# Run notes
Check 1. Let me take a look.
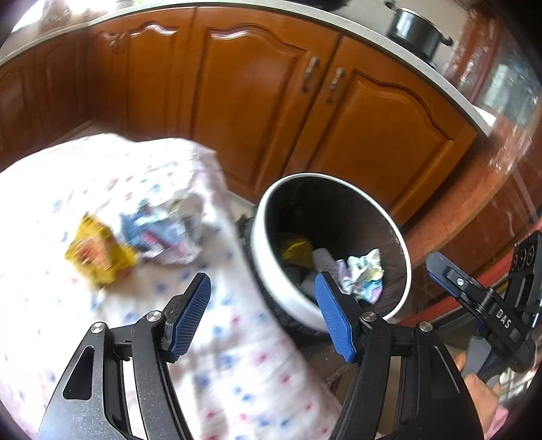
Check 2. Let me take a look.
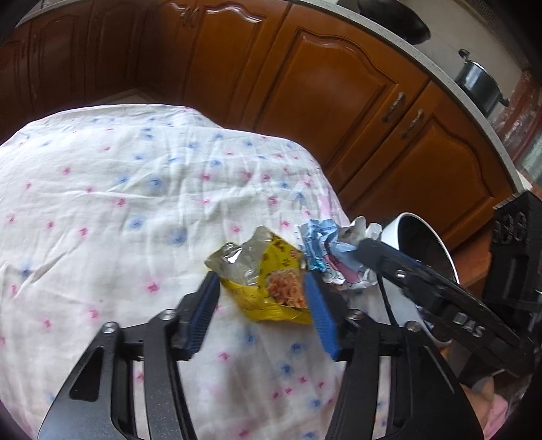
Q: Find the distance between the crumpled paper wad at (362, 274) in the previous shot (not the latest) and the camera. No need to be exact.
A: 237 mm
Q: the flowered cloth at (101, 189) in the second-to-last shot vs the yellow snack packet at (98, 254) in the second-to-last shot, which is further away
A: the flowered cloth
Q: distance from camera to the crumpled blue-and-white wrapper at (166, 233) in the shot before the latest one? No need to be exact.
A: 151 mm
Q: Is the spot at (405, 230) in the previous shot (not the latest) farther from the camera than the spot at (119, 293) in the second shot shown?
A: yep
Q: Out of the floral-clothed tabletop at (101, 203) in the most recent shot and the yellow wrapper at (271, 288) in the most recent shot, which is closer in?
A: the yellow wrapper
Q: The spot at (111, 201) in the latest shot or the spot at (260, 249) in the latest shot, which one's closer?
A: the spot at (260, 249) in the latest shot
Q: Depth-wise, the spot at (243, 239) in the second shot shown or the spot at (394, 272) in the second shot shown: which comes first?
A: the spot at (394, 272) in the second shot shown
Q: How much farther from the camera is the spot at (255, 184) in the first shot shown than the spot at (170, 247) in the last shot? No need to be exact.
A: 638 mm
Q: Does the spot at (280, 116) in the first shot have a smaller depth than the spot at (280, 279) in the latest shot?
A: nope
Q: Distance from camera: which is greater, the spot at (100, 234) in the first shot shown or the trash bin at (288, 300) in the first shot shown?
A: the trash bin at (288, 300) in the first shot shown
